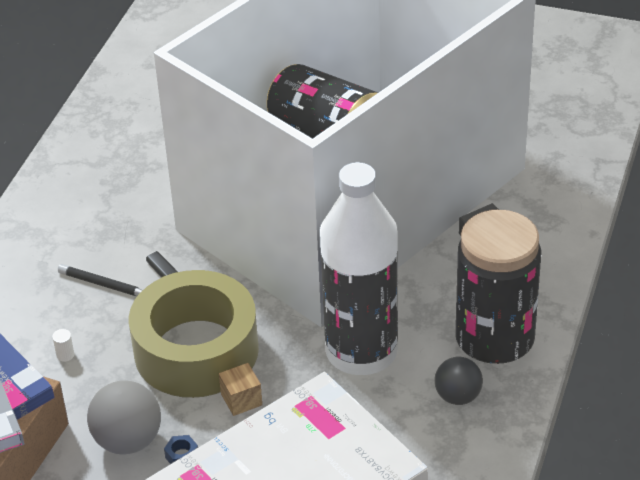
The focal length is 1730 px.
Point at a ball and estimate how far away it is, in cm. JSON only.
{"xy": [458, 380], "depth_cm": 150.7}
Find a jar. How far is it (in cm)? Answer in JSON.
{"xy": [497, 286], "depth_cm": 149.4}
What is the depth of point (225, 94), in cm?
151.5
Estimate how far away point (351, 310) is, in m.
1.51
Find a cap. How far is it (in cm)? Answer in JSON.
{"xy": [63, 345], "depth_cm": 157.6}
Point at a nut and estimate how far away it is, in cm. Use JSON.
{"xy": [179, 445], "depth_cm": 150.5}
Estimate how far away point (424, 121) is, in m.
1.57
